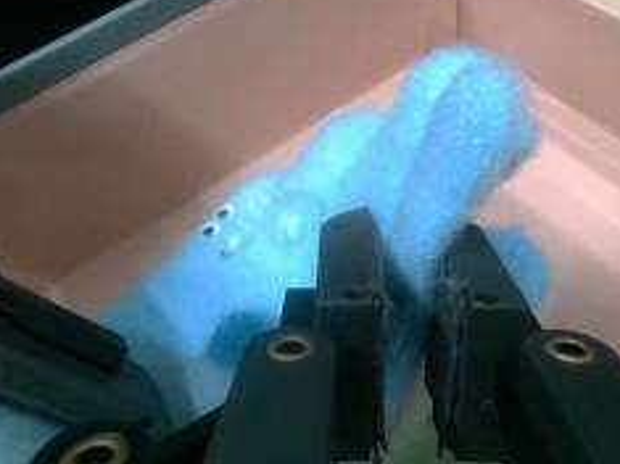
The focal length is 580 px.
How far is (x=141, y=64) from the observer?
209mm

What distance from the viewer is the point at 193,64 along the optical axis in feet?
0.717

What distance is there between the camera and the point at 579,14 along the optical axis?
212mm

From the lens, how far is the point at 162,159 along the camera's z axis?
0.236 meters

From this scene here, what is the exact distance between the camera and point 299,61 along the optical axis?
0.243 metres

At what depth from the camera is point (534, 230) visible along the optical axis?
0.215 m

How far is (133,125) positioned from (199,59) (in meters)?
0.035

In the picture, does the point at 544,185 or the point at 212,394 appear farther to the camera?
the point at 544,185

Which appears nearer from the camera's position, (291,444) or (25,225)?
(291,444)

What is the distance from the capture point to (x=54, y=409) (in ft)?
0.269

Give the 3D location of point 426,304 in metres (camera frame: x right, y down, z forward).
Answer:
(0.017, 0.011, 0.083)

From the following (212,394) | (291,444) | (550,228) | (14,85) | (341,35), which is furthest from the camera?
(341,35)

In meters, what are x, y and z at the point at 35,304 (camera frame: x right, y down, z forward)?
(-0.045, 0.012, 0.098)

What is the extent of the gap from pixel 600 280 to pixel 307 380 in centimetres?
17.1

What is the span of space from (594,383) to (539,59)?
0.213m

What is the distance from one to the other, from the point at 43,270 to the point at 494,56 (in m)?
0.218

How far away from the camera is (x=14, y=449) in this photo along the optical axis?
0.294 feet

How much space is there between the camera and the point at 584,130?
23.4cm

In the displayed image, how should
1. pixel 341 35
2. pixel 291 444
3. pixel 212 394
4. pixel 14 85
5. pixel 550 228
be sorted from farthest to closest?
pixel 341 35, pixel 550 228, pixel 14 85, pixel 212 394, pixel 291 444

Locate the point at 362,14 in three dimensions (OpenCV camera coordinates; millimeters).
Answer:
(23, -93, 244)

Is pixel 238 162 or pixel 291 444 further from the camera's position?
pixel 238 162

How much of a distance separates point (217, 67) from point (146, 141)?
4.0cm

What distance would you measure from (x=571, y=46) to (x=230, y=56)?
13.5cm
